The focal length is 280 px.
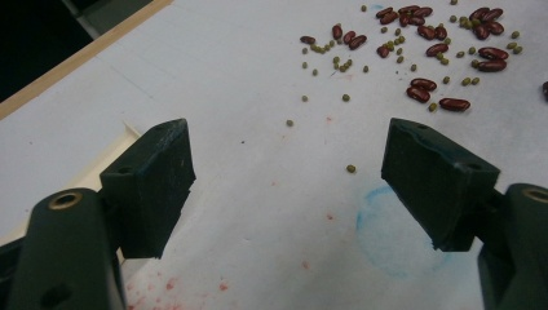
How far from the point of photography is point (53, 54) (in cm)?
141.6

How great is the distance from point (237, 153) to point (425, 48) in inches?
6.43

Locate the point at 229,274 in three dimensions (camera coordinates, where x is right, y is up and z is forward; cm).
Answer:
(-2.5, -6.6, 15.5)

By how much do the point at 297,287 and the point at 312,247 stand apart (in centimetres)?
2.2

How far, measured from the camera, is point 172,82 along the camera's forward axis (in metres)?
0.274

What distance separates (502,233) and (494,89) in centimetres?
15.2

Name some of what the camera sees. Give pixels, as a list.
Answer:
- faint blue ring stain (394, 226)

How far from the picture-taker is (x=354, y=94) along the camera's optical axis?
8.07 inches

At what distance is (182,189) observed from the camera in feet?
0.330

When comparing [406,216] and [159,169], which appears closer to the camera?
[159,169]

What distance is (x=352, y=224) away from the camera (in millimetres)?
153

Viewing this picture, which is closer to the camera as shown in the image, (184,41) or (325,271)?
(325,271)

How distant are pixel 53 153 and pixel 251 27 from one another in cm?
22.7

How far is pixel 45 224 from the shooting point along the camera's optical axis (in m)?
0.062

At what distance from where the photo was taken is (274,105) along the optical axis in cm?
22.0

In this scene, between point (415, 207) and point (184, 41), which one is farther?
point (184, 41)

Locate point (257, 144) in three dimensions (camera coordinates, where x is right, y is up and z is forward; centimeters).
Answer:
(-1.2, 0.8, 20.2)

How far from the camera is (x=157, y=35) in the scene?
1.111 ft
